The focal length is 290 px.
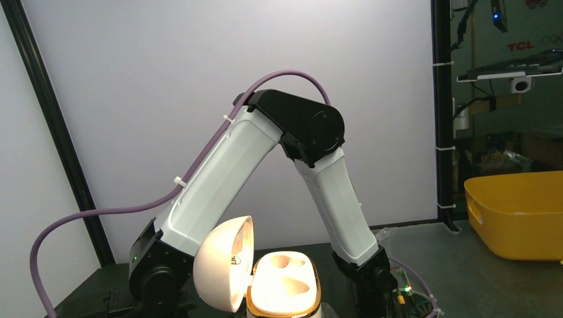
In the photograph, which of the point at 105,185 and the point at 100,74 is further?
the point at 105,185

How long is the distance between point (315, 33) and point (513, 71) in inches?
17.48

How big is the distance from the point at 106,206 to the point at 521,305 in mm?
995

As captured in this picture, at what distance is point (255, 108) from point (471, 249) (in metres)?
0.61

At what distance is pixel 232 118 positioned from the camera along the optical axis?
0.35 meters

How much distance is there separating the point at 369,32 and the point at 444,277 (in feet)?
1.82

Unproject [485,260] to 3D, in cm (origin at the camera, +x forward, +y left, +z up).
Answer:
(60.1, -42.4, -20.9)

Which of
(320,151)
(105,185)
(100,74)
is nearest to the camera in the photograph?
(320,151)

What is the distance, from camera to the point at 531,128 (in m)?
0.69

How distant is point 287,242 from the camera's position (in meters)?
0.82

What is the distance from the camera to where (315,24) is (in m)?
0.67

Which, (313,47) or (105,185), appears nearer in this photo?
(313,47)

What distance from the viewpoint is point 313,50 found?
0.69 meters

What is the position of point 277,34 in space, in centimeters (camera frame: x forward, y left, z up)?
(68.1, 1.6, 30.0)

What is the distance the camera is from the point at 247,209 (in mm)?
801

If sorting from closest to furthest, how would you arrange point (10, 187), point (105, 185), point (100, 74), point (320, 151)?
point (320, 151) → point (10, 187) → point (100, 74) → point (105, 185)

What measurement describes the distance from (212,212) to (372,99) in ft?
1.74

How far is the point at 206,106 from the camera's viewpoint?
29.04 inches

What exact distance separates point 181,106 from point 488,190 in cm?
79.8

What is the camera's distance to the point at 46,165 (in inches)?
28.99

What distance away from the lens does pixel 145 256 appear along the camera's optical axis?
29.4 cm

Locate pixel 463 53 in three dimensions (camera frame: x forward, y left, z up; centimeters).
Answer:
(65.4, -41.1, 24.6)

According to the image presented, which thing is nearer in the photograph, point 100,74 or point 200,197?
point 200,197
